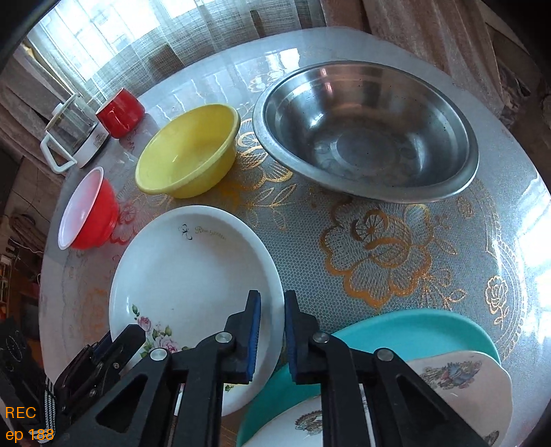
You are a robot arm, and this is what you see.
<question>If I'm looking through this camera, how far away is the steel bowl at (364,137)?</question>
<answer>168 millimeters.</answer>
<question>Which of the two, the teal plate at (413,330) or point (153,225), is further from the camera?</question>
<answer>Point (153,225).</answer>
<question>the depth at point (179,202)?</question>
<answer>193 millimeters.</answer>
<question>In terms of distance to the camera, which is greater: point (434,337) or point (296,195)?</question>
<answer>Point (296,195).</answer>
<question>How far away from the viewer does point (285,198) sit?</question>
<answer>164 millimeters.</answer>
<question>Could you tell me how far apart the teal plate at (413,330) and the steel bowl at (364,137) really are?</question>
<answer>167 millimeters.</answer>
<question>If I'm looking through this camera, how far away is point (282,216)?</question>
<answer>159 millimeters.</answer>
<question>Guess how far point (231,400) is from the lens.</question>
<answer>98 millimeters.</answer>
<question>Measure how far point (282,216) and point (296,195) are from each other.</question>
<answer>21 millimeters.</answer>
